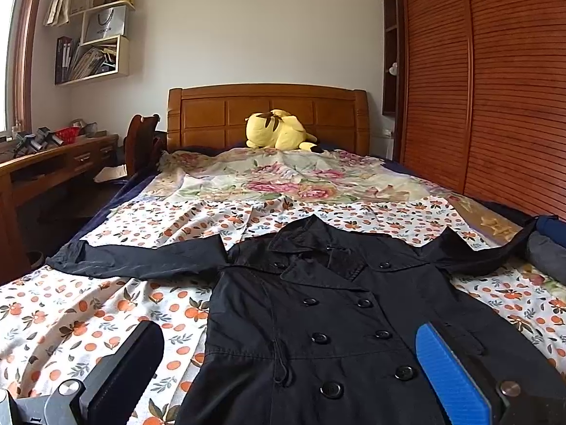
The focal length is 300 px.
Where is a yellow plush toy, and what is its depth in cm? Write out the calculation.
Position in the image: (277, 130)
Edge pixels: (245, 130), (305, 130)
Span in pixels = 305 - 245 = 60 px
Real span ~ 37.2 cm
Depth = focal length * real span / span in pixels = 300 * 37.2 / 60 = 186.0 cm
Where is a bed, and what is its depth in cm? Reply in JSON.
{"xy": [52, 333], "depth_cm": 33.9}
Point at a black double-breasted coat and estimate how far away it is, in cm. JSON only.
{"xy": [321, 342], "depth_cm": 37.7}
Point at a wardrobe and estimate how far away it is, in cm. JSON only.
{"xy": [516, 74], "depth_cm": 77.3}
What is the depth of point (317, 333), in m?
0.40
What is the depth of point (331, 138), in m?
2.06
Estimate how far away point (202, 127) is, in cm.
190.0
